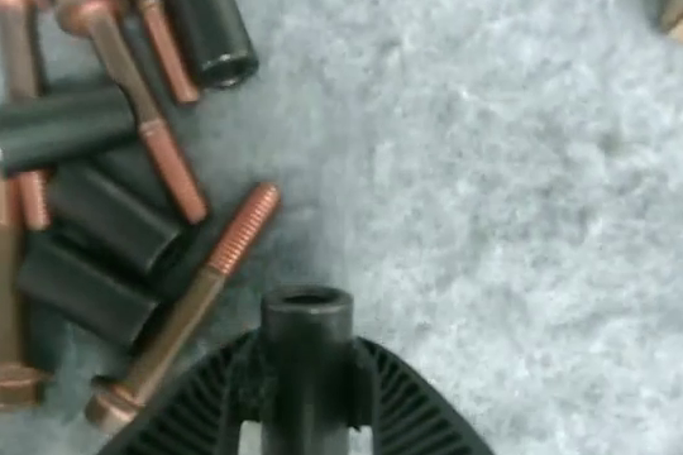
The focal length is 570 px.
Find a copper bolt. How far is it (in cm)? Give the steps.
Position in the image: (114, 403)
Opposite edges: (94, 423), (279, 202)
Size in the image = sqrt((279 - 94)^2 + (423 - 202)^2) = 288 px
Physical size: about 7.0 cm
Distance from the camera = focal length * physical size / size in the image = 570 * 7.0 / 288 = 13.9 cm
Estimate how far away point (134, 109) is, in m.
0.151
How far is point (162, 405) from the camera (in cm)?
9.8
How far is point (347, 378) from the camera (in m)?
0.118
